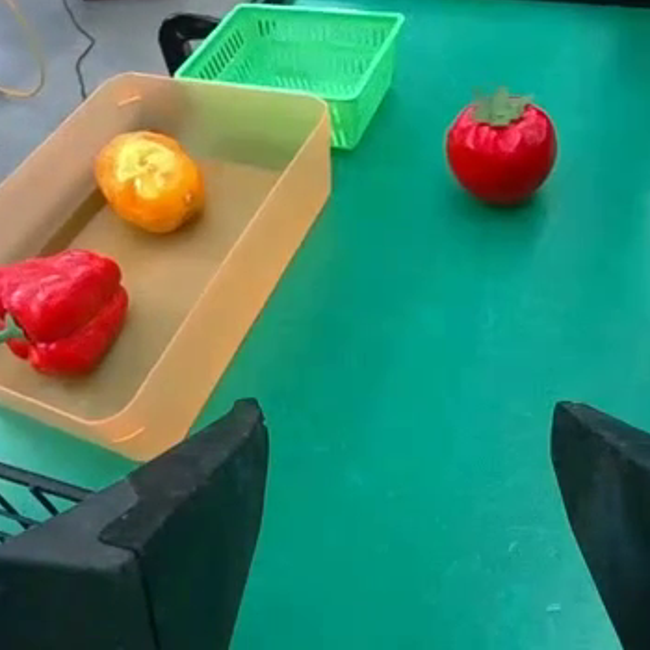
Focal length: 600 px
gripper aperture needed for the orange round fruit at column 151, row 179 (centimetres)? 7.5 centimetres
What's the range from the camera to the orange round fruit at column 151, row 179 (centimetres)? 39.5 centimetres
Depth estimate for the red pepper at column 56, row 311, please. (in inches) 13.1 inches
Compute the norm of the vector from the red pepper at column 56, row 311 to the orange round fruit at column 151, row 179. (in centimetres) 11.3 centimetres
